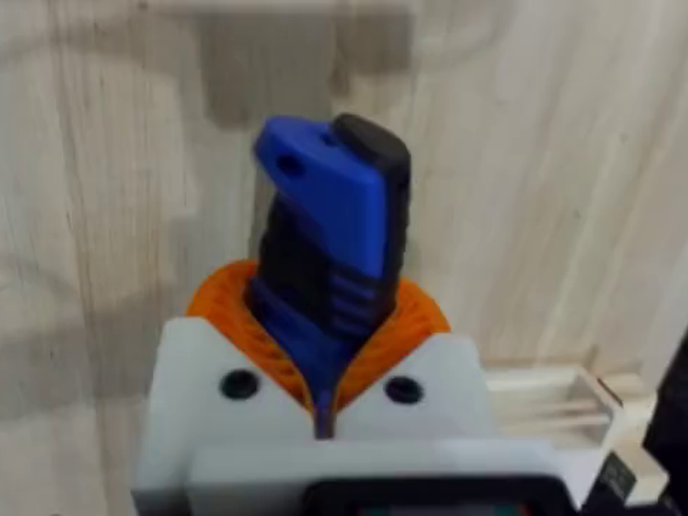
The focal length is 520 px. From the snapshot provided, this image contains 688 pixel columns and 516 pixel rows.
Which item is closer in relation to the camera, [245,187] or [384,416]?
[384,416]

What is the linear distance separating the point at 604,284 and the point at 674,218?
0.07 m

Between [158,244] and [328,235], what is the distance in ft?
0.56

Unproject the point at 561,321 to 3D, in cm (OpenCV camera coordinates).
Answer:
(16.1, 4.7, 40.3)

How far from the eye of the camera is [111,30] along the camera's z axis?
0.791 feet

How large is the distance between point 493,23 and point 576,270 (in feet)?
0.61

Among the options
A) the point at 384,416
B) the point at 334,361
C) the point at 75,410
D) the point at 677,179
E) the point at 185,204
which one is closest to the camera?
the point at 384,416

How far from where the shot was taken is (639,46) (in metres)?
0.32

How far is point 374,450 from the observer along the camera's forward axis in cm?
11.3

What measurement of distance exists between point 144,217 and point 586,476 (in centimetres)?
36.9

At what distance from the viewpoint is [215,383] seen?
139 mm

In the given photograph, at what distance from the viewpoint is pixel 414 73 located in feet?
0.95

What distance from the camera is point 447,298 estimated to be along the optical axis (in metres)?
0.37

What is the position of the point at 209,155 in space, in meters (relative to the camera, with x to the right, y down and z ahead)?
(-0.073, -0.056, 0.280)

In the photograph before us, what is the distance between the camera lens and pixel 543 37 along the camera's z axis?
30.0 centimetres

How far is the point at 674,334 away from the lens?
17.33 inches

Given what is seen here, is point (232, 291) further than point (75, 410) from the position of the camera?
No

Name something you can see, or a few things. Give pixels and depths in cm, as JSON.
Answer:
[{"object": "screwdriver", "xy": [331, 215], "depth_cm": 15.6}]
